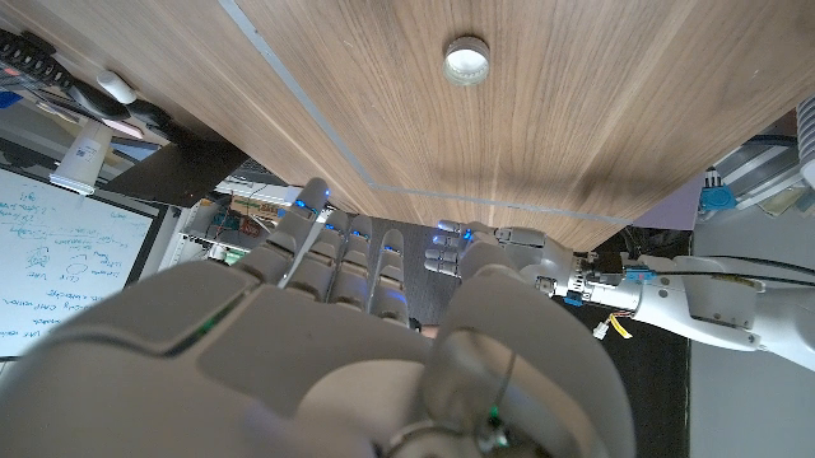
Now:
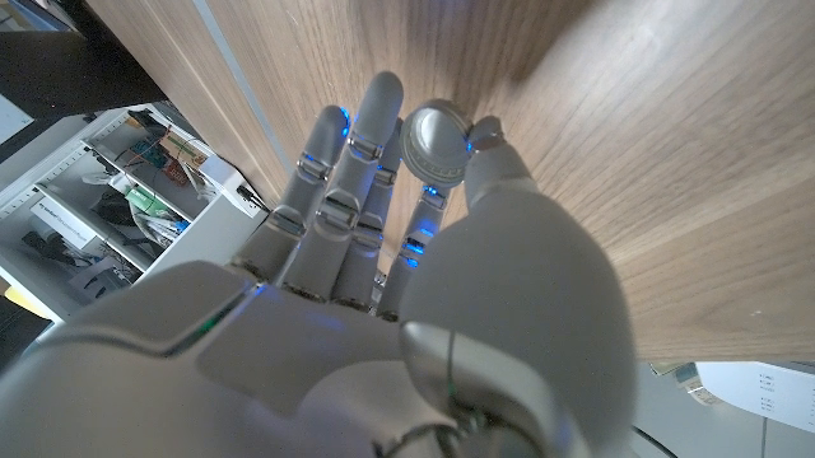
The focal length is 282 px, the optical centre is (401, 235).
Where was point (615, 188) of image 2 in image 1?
[606, 38]
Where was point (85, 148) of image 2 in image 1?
[184, 237]
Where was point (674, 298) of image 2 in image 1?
[692, 97]
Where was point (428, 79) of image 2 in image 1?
[451, 35]
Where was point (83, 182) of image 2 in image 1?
[192, 263]
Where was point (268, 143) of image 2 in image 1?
[335, 150]
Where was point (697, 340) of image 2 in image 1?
[730, 122]
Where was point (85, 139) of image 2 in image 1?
[181, 230]
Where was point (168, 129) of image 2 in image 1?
[232, 194]
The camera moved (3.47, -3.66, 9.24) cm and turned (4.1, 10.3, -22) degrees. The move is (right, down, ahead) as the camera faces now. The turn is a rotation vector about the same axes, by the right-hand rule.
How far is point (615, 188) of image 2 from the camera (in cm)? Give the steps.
Same point in image 1: (606, 38)
Lens distortion: small, but non-square pixels can throw off triangulation
Estimated depth ≈ 14.6 cm
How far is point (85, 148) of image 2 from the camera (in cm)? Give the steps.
Same point in image 1: (184, 237)
Lens distortion: small
Without the rotation = (184, 237) rotated by (-4.1, -10.3, 22) degrees = (108, 153)
Disparity in x = 108 − 85 = 23 px
Pixels from centre = 108 − 401 = -293 px
Depth = (focal length × move right − pixels from centre × move ahead) / disparity = (282 × 3.47 − (-293) × 9.24) / 23 = (978.54 − (-2707.32)) / 23 = 3685.86 / 23 = 160.3 cm
